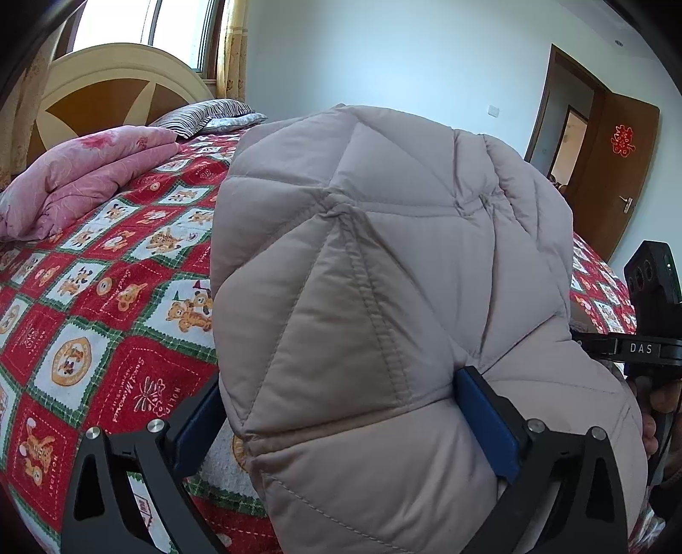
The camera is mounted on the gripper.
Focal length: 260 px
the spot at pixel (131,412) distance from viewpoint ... 12 centimetres
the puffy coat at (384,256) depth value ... 9 centimetres
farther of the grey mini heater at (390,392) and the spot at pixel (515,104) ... grey mini heater not visible
